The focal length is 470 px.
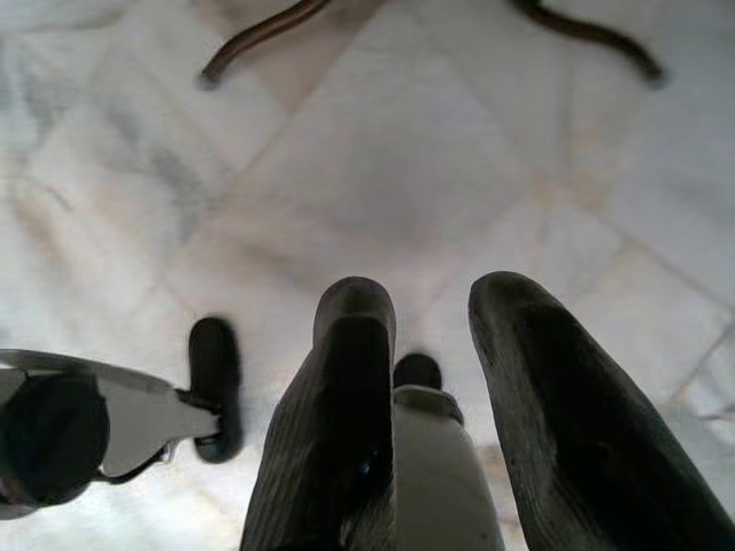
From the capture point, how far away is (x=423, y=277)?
0.634m

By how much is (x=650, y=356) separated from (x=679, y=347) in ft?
0.129

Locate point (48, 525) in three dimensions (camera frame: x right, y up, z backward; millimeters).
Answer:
(-463, -365, -673)

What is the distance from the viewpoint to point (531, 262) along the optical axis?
62.6cm

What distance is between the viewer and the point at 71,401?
13.16 inches

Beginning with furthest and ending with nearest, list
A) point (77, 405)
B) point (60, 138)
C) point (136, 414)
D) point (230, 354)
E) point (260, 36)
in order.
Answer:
point (60, 138) > point (230, 354) > point (260, 36) > point (136, 414) > point (77, 405)

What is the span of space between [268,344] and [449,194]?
327 millimetres

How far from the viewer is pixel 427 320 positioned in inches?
24.86

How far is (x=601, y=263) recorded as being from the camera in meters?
0.622

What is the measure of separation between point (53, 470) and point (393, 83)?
578mm

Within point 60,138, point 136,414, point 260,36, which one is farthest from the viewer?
point 60,138

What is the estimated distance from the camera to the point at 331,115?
65.3cm

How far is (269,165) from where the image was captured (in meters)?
0.659

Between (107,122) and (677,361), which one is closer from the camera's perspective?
(677,361)

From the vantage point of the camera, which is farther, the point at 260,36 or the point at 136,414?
the point at 260,36

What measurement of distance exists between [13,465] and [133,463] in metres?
0.133

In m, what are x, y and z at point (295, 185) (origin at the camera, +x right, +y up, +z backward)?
(-0.102, 0.124, -0.654)

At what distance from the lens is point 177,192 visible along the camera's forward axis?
67.1cm

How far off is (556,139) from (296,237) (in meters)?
0.382

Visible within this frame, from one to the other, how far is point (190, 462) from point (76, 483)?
344 mm

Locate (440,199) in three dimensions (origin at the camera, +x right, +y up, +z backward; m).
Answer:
(0.100, 0.102, -0.637)

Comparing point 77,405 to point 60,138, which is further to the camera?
point 60,138

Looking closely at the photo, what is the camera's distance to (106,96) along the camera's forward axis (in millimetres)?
693
